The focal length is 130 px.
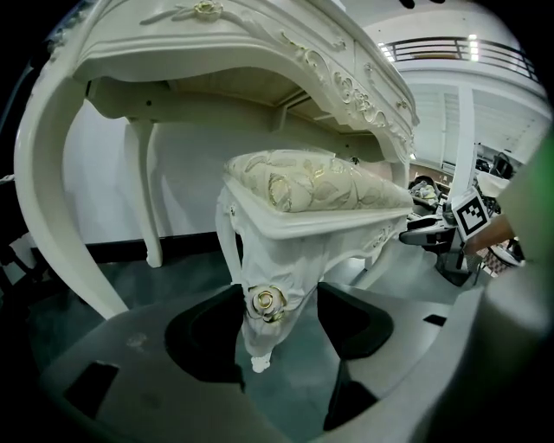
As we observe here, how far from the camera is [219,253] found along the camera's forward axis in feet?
1.934

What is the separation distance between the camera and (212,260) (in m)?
0.541

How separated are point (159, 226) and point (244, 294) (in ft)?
1.931

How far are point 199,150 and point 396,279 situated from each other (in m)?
1.089

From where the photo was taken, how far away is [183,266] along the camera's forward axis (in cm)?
46.2

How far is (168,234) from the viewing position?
1.510 feet

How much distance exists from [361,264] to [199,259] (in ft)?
2.710

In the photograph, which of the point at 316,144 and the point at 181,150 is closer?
the point at 181,150

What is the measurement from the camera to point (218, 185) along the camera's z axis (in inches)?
19.42

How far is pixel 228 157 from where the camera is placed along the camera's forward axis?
0.460 meters

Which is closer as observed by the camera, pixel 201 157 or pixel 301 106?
pixel 301 106

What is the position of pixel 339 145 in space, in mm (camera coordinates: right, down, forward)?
(311, -404, 597)

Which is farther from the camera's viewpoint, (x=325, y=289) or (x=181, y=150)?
(x=181, y=150)

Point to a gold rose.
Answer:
(265, 303)

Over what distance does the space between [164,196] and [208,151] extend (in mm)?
241

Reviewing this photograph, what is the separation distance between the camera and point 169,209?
43.1cm

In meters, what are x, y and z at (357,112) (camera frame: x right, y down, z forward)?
(0.133, -0.191, 0.169)

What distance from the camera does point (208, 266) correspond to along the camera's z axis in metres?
0.501
